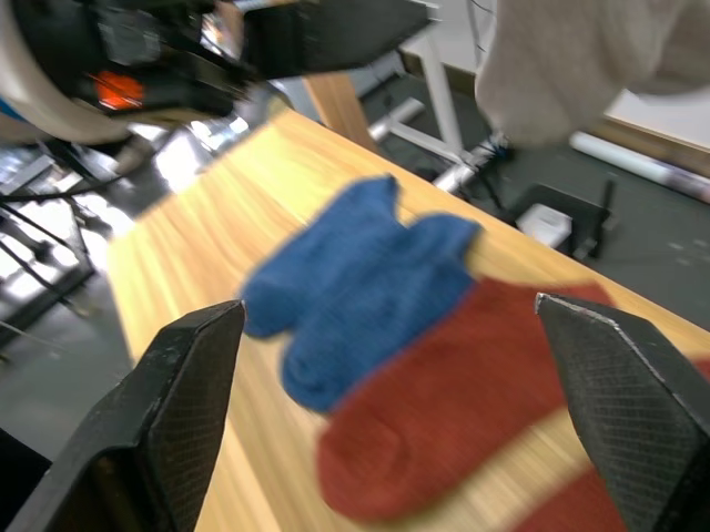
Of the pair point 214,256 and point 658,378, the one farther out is point 214,256.
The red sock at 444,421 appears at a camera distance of 23.4 cm.
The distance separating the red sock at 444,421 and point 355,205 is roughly 20.5 cm.
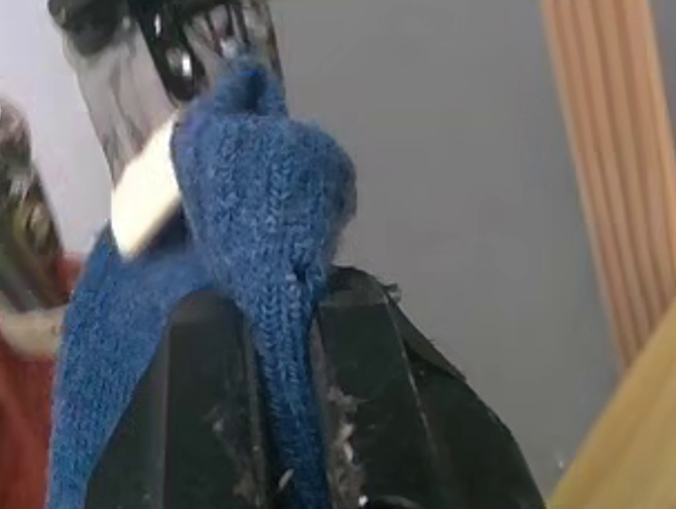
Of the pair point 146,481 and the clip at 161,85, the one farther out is the clip at 161,85.
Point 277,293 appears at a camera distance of 8.6 cm.
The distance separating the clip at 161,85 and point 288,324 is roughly 6.9 cm.
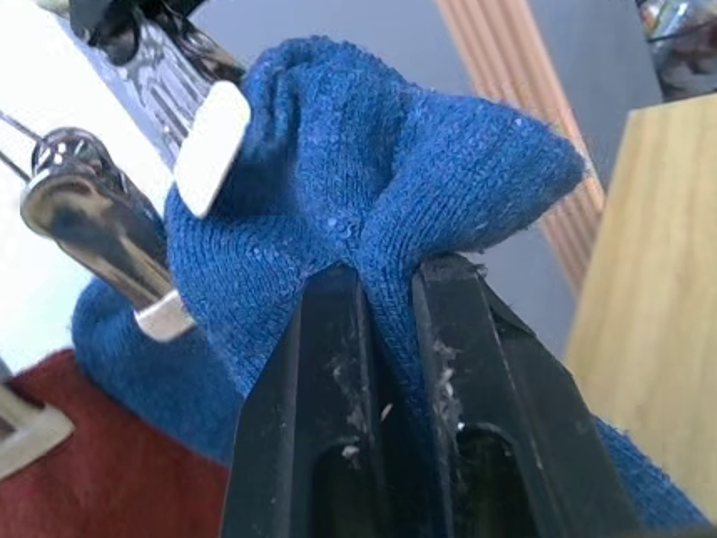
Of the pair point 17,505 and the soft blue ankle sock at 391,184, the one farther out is point 17,505.
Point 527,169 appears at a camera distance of 9.3 cm.
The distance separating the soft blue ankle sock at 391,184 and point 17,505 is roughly 10.1 cm.
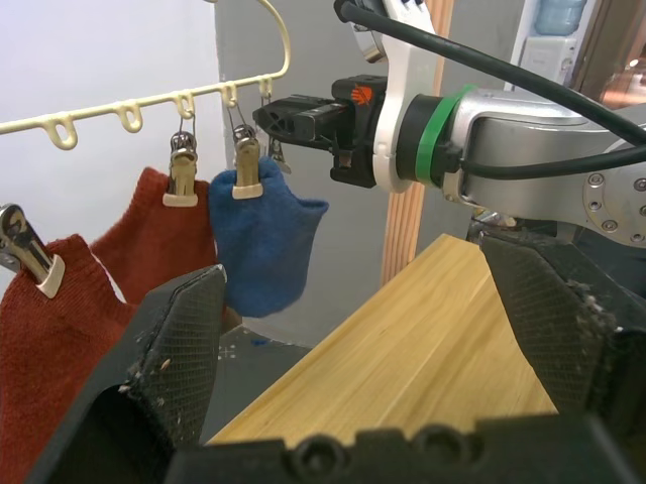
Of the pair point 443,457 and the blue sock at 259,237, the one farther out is the blue sock at 259,237.
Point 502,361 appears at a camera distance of 37.2 cm.
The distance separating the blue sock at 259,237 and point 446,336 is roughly 23.7 cm.
